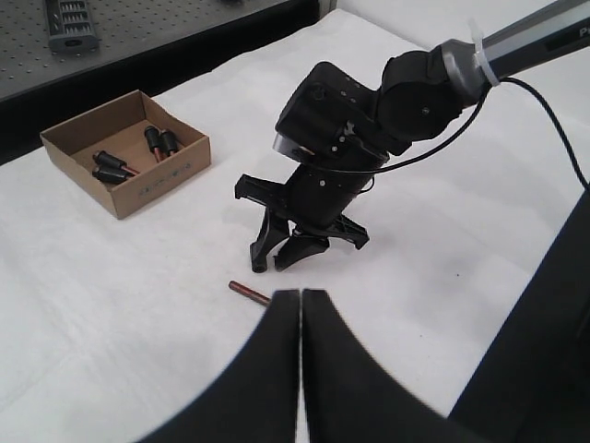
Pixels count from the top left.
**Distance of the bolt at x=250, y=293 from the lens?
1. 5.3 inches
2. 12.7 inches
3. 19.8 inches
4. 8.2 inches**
3.

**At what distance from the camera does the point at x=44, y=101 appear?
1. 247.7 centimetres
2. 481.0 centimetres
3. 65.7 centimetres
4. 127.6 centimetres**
3.

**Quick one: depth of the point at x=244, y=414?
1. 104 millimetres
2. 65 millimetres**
2.

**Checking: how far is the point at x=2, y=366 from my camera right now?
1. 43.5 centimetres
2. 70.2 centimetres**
1.

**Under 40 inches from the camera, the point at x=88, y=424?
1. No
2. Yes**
2.

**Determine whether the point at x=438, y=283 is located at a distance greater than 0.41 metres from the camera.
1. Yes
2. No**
1.

